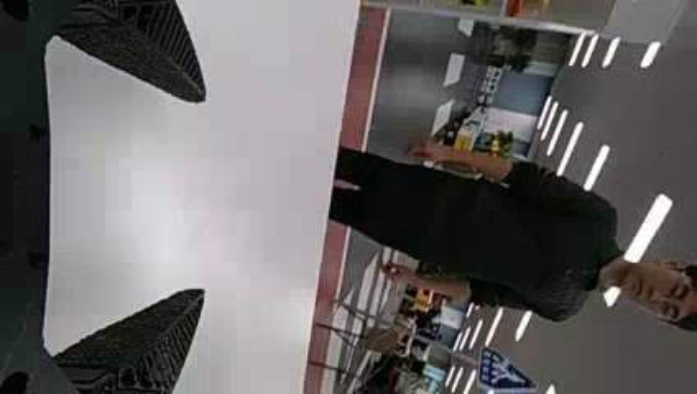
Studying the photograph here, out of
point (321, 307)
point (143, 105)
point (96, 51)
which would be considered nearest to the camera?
point (96, 51)

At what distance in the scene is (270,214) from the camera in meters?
0.394

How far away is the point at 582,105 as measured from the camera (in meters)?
6.447

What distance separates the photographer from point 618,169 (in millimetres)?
4502

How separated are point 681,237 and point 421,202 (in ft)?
10.436

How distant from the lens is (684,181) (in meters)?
3.172

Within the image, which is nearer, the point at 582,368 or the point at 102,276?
the point at 102,276

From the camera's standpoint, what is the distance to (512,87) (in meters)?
7.263

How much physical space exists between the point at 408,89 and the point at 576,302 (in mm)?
3043

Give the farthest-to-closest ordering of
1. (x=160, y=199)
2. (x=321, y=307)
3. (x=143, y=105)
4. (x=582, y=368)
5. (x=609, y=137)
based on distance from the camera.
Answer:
1. (x=609, y=137)
2. (x=582, y=368)
3. (x=321, y=307)
4. (x=160, y=199)
5. (x=143, y=105)

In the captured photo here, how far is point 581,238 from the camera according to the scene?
1099 mm

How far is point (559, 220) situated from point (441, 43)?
405.3 cm

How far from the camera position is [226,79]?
271mm

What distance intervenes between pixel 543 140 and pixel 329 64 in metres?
7.876

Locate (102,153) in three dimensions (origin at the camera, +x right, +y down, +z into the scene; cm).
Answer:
(-14.0, -2.4, 20.1)

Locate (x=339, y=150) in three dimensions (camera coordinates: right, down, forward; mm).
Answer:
(-37, -182, 1431)

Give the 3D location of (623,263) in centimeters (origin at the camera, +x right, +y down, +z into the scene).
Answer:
(87.9, 21.8, 112.6)

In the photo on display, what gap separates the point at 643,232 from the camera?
351.1cm

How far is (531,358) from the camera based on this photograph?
553.9 centimetres

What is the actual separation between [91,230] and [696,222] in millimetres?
4044

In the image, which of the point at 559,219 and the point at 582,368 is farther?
the point at 582,368

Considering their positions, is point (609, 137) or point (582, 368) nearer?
point (582, 368)

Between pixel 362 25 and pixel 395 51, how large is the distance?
75.0cm
